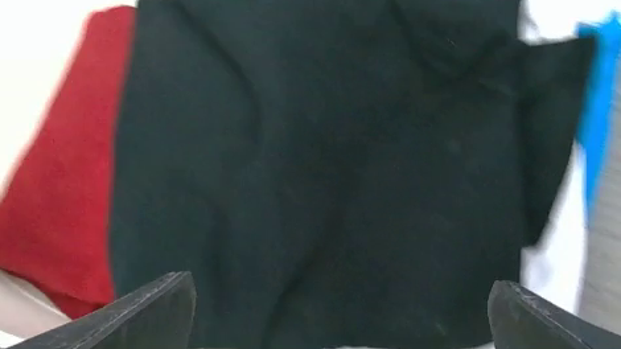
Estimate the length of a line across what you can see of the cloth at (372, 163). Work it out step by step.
Actual span ≈ 22.5 cm
Endpoints: (116, 170), (568, 159)
Span in pixels = √((568 - 116)² + (170 - 159)²) = 452 px
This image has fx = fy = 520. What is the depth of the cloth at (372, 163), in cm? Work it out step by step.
Distance = focal length · actual span / span in pixels = 520 · 22.5 / 452 = 25.9 cm
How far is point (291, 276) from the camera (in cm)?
25.5
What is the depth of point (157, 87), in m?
0.267
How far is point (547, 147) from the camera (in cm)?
25.3
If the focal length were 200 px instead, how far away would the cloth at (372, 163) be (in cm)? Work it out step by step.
Distance = focal length · actual span / span in pixels = 200 · 22.5 / 452 = 10.0 cm
